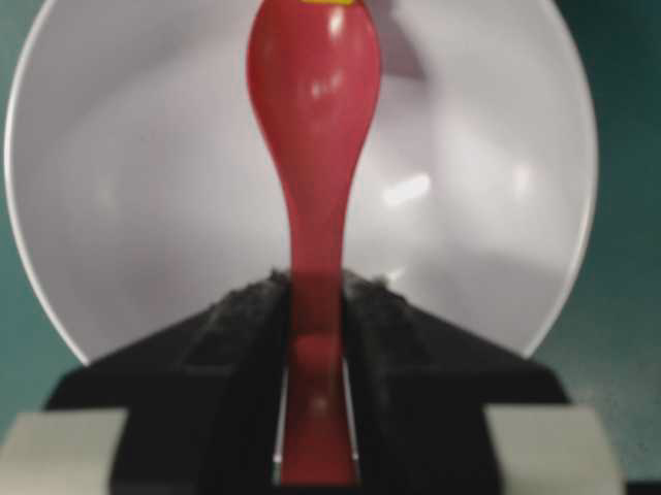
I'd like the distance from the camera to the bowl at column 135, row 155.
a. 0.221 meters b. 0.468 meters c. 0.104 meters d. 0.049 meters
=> a
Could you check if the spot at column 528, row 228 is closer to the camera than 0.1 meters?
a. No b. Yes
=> a
